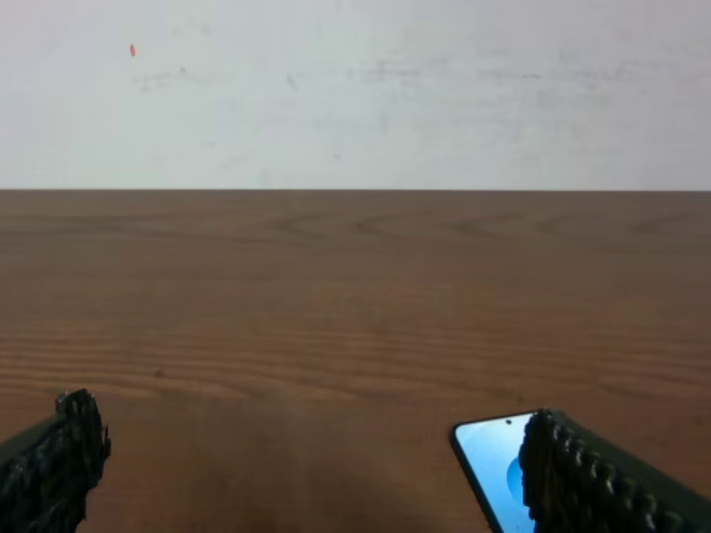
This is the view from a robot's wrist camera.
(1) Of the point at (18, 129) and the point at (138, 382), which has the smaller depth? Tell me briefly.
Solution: The point at (138, 382), I think.
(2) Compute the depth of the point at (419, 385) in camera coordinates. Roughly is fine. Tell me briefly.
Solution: Roughly 34 cm from the viewpoint.
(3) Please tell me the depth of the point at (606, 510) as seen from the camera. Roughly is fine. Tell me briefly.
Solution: That's 7 cm.
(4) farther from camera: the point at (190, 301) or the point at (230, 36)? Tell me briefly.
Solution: Probably the point at (230, 36).
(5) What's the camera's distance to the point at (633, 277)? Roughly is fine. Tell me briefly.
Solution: The camera is 47 cm from the point at (633, 277).
